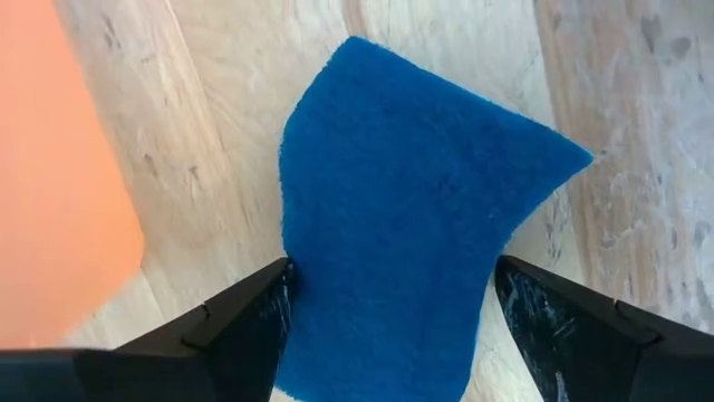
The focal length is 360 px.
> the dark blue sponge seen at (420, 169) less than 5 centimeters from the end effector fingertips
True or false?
true
